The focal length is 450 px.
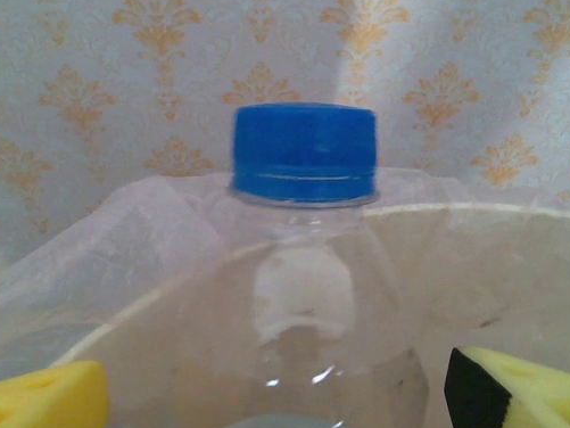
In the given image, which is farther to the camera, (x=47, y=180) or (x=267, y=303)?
(x=47, y=180)

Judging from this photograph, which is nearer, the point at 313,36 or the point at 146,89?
the point at 313,36

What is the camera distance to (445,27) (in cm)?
31.5

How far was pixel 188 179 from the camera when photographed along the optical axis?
1.199 feet

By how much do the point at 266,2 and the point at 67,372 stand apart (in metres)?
0.278

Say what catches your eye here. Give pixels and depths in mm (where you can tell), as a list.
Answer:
- cream bin [526, 222]: 135 mm
- clear plastic bottle [298, 319]

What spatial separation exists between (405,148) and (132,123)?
227mm

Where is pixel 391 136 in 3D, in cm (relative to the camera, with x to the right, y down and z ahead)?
(8.9, -6.5, 37.4)

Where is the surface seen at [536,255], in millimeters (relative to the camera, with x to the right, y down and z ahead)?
(78, 13, 142)

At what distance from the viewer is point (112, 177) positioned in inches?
15.32

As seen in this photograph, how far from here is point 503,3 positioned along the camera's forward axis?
1.003 feet

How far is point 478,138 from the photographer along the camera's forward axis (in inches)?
14.89

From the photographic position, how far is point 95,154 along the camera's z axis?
37.3 cm

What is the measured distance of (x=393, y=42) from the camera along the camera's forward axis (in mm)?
320

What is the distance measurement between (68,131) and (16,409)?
33.2 cm

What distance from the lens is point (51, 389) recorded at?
0.075 metres

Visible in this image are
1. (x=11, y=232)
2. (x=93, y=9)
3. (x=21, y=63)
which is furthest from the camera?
(x=11, y=232)

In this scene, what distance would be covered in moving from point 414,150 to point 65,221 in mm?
329
